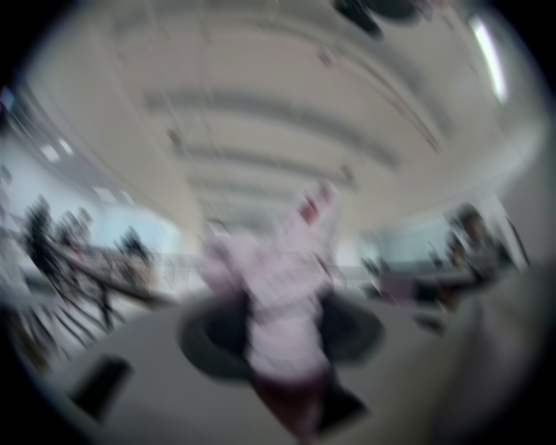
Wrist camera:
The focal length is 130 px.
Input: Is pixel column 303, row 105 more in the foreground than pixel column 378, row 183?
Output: Yes.
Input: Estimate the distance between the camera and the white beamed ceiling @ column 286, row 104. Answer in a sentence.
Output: Along the camera's viewing axis, the white beamed ceiling @ column 286, row 104 is 1.78 m out.
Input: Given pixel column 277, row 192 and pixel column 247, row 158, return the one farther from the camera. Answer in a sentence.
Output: Of pixel column 277, row 192 and pixel column 247, row 158, the camera is farther from pixel column 277, row 192.
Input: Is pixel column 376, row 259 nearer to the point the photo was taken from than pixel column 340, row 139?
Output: No.
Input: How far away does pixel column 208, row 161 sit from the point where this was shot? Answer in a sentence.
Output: From where the picture was taken, pixel column 208, row 161 is about 3.17 m away.
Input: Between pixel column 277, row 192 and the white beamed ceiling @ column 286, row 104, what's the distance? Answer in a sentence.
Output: A straight line from pixel column 277, row 192 to the white beamed ceiling @ column 286, row 104 would be 3.13 m long.
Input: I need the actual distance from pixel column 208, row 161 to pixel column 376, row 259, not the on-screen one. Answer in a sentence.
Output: Between pixel column 208, row 161 and pixel column 376, row 259, the distance is 6.50 m.
